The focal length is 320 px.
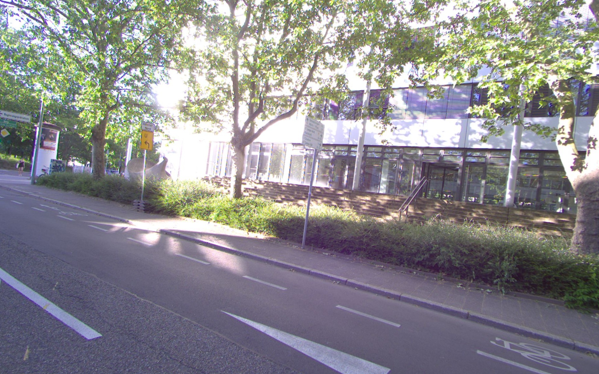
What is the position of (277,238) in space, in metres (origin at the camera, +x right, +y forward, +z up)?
(-0.70, 10.12, -1.55)

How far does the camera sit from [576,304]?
6036 millimetres

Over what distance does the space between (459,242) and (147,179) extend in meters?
12.9

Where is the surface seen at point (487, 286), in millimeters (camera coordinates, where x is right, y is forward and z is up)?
(4043, 6847, -2064)

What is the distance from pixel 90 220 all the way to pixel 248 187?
11.3 metres

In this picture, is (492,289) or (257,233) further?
(257,233)

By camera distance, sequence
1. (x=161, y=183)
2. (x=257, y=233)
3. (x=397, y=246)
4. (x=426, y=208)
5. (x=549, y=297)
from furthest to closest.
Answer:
(x=426, y=208)
(x=161, y=183)
(x=257, y=233)
(x=397, y=246)
(x=549, y=297)

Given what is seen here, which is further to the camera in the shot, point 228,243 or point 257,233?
point 257,233

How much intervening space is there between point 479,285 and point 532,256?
3.88 feet

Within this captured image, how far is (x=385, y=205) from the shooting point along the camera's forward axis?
629 inches

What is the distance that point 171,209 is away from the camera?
41.6 ft

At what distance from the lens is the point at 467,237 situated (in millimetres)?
7640

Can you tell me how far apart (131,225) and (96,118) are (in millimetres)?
11130

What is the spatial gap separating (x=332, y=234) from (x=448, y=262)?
3.13 m

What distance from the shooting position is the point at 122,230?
366 inches

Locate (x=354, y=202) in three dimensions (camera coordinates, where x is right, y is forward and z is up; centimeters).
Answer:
(286, 1670, -78)

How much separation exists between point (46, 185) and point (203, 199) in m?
12.3

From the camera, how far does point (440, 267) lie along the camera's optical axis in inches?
289

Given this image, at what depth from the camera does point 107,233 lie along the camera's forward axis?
27.5 ft

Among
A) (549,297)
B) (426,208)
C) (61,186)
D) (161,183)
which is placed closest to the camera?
(549,297)

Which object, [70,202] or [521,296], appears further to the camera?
[70,202]

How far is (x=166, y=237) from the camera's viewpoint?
8998 millimetres

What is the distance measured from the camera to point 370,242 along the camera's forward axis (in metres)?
8.57
